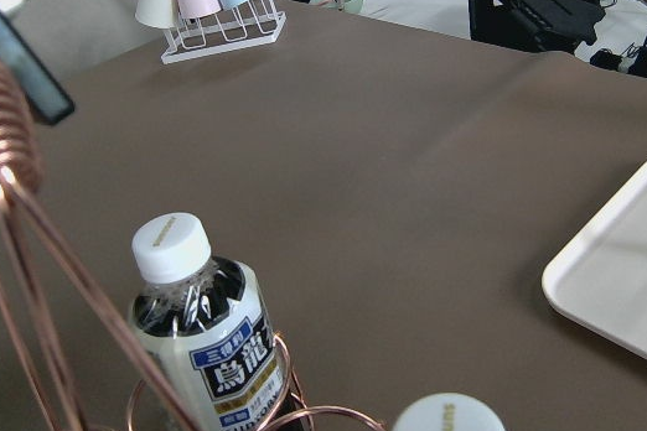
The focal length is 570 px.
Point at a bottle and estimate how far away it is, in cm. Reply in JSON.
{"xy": [197, 313], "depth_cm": 25.3}
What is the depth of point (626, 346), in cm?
38.4
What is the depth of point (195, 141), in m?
0.795
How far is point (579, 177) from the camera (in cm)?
55.2
